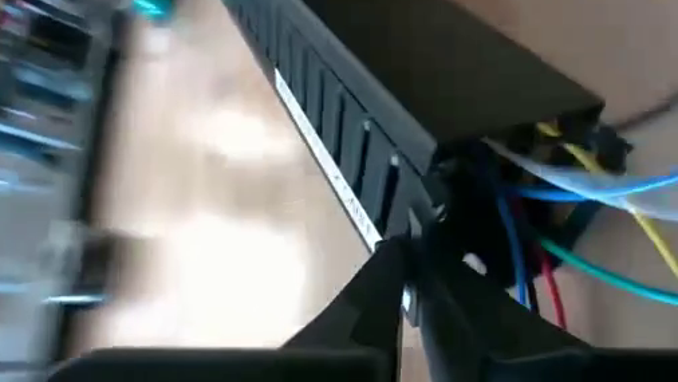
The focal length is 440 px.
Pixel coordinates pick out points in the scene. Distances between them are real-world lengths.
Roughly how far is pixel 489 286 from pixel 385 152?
43mm

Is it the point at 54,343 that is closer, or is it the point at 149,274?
the point at 149,274

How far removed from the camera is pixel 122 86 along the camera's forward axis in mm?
483

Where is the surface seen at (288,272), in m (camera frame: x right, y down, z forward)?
(-0.024, 0.040, 0.215)

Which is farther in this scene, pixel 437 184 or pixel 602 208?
pixel 602 208

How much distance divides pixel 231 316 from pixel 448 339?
0.183 meters

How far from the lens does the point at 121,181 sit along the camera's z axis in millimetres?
404

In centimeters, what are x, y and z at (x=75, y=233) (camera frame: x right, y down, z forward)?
(-21.2, 3.5, 36.7)

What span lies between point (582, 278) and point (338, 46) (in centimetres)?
9.8

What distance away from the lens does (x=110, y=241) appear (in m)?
0.380

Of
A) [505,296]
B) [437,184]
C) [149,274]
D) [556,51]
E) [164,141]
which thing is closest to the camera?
[505,296]

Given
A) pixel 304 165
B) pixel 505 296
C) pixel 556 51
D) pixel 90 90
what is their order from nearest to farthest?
pixel 505 296 < pixel 556 51 < pixel 304 165 < pixel 90 90

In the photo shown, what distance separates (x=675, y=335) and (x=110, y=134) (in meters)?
0.490

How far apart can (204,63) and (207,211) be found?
135mm

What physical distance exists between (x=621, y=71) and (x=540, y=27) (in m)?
0.037

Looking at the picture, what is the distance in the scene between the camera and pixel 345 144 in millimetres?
125

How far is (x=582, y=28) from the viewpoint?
145mm

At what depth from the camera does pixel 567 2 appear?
0.152 metres

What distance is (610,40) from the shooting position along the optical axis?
0.451 feet

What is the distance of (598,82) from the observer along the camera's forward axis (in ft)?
0.448

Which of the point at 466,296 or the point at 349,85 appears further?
the point at 349,85

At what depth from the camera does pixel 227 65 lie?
0.324m

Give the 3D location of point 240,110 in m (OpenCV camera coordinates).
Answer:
(-0.065, -0.053, 0.293)
